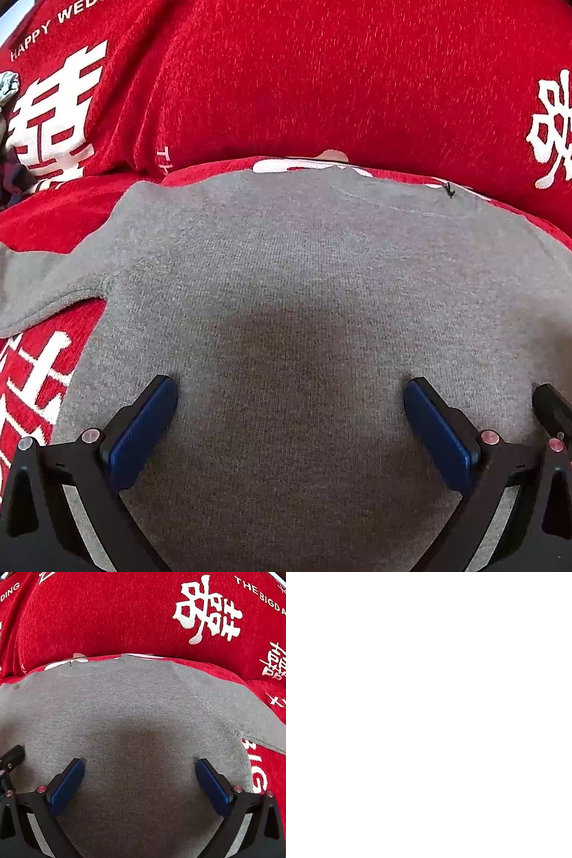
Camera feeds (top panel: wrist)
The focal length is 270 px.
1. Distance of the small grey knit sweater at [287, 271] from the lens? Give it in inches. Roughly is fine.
around 6 inches
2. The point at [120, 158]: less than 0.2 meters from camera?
no
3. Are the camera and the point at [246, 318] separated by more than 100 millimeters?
yes
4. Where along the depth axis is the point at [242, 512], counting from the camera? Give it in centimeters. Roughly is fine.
around 7 centimeters
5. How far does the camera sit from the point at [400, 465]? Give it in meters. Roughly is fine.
around 0.08 meters
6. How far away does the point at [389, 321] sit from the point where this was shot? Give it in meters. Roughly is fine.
around 0.13 meters
